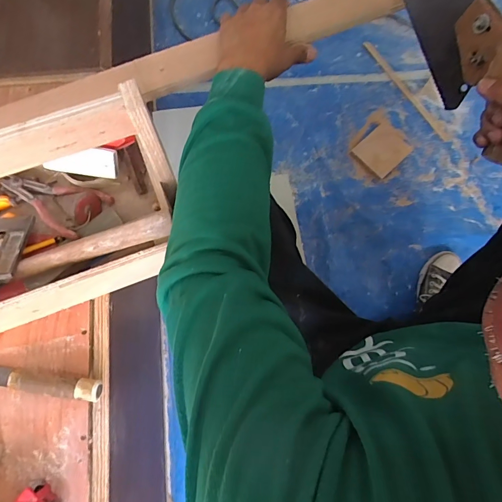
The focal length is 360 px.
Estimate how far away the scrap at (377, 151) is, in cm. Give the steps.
Edge pixels: (365, 166), (401, 132)
Actual size ≈ 13.1 cm
Size in pixels = √((401 - 365)² + (166 - 132)²) = 50 px
Distance from the camera = focal length × actual size / size in pixels = 360 × 13.1 / 50 = 94.3 cm
